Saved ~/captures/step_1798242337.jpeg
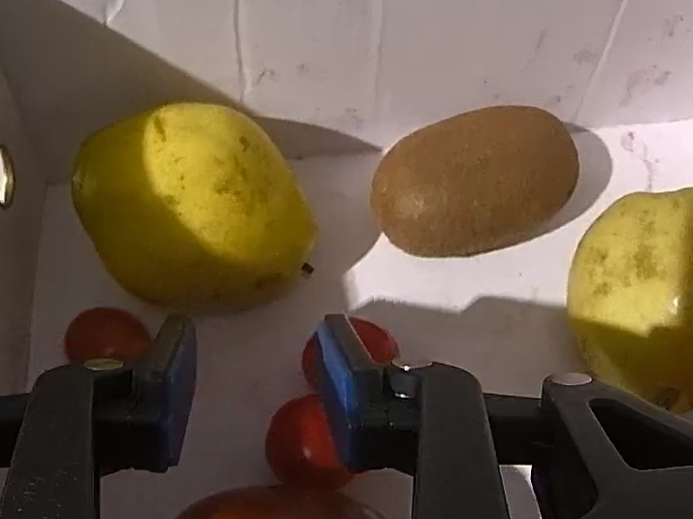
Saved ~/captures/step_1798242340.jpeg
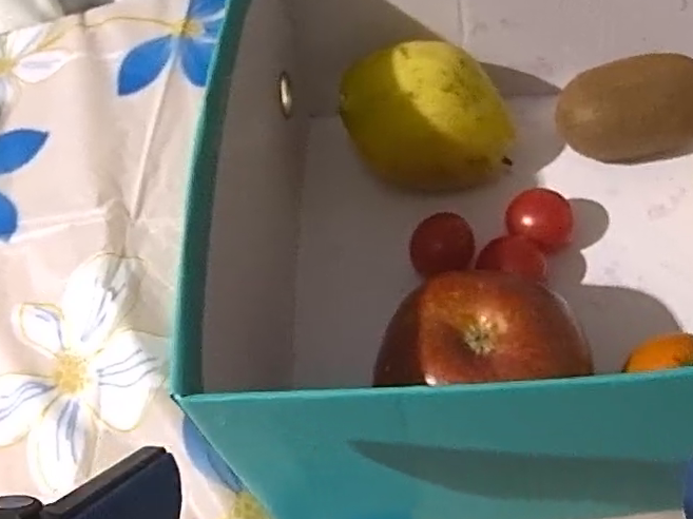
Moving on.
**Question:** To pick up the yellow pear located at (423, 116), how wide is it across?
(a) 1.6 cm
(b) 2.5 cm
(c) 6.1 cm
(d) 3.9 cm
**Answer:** c

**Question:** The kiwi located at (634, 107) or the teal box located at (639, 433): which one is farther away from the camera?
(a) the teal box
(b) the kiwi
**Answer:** b

